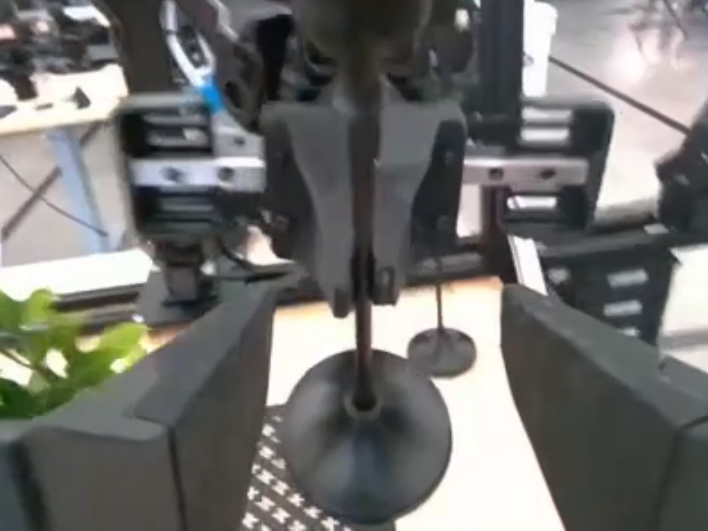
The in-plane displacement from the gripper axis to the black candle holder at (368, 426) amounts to 2 mm to the right and 106 mm down.
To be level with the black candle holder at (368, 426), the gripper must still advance 95 mm.
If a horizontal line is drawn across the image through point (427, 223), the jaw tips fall below it.
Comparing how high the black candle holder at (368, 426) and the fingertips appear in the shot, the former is lower.
